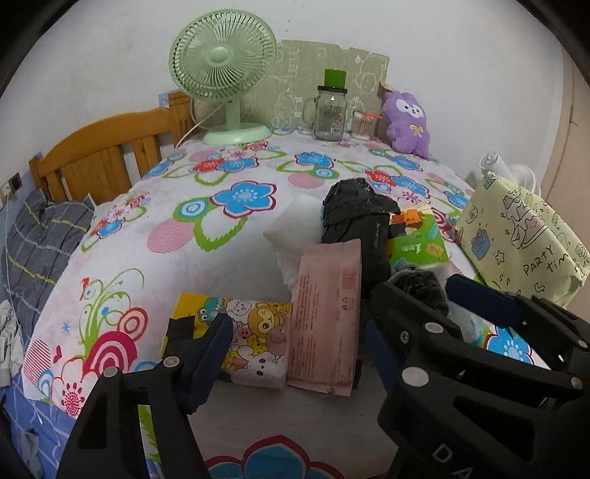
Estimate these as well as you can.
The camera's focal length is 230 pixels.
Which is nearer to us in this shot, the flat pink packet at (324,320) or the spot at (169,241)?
The flat pink packet at (324,320)
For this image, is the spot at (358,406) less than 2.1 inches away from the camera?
No
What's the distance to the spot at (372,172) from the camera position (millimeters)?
368 millimeters
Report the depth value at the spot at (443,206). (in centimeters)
30.4 centimeters
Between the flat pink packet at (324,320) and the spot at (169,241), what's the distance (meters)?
0.176 meters
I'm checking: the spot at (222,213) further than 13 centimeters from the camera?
Yes
